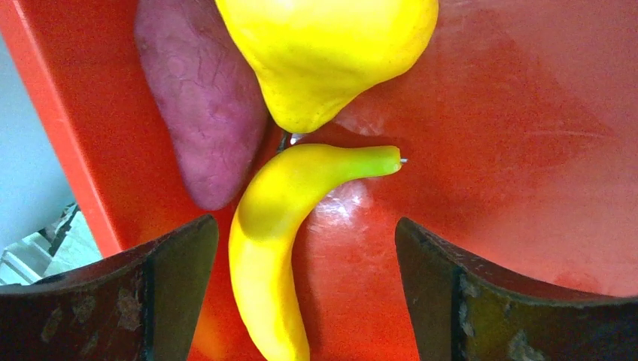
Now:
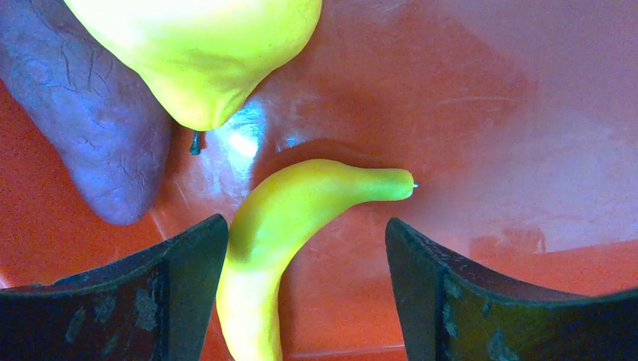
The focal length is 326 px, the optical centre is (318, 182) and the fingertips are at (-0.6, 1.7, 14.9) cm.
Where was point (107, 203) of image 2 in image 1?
[202, 188]
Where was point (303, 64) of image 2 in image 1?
[398, 82]
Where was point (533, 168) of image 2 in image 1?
[624, 212]
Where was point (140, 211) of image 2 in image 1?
[226, 199]
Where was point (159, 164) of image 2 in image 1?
[251, 159]
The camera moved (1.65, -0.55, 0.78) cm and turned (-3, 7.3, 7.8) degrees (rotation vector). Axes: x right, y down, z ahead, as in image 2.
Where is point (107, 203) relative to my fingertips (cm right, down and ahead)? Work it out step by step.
In image 1: (202, 188)
Lens distortion: small
With the camera's turn undone = (202, 188) rotated by (3, -7.3, -7.8) degrees = (154, 190)
Parallax in x = 154 - 107 = 47 px
Pixels from centre = 154 - 318 = -164 px
Depth = (focal length * move right - pixels from centre * move ahead) / parallax = (326 * 1.65 - (-164) * 0.78) / 47 = (537.9 - (-127.92)) / 47 = 665.82 / 47 = 14.2 cm
Right of the camera = (x - centre x) * depth / focal length = (107 - 318) * 14.2 / 326 = -9.2 cm
Down from the camera = (y - centre y) * depth / focal length = (203 - 182) * 14.2 / 326 = 0.9 cm
From the fingertips = (right, down, depth) - fingertips = (-9.2, 0.9, 14.2) - (-0.6, 1.7, 14.9) = (-8.6, -0.8, -0.7) cm
Is that point where the fingertips would close? no
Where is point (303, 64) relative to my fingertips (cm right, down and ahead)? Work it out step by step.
In image 1: (398, 82)
Lens distortion: small
With the camera's turn undone = (398, 82) rotated by (3, -7.3, -7.8) degrees = (341, 58)
Parallax in x = 341 - 303 = 38 px
Pixels from centre = 341 - 318 = 23 px
Depth = (focal length * move right - pixels from centre * move ahead) / parallax = (326 * 1.65 - 23 * 0.78) / 38 = (537.9 - 17.94) / 38 = 519.96 / 38 = 13.7 cm
Right of the camera = (x - centre x) * depth / focal length = (303 - 318) * 13.7 / 326 = -0.6 cm
Down from the camera = (y - centre y) * depth / focal length = (64 - 182) * 13.7 / 326 = -5.0 cm
From the fingertips = (right, down, depth) - fingertips = (-0.6, -5.0, 13.7) - (-0.6, 1.7, 14.9) = (0.0, -6.7, -1.2) cm
Is that point where the fingertips would close? no
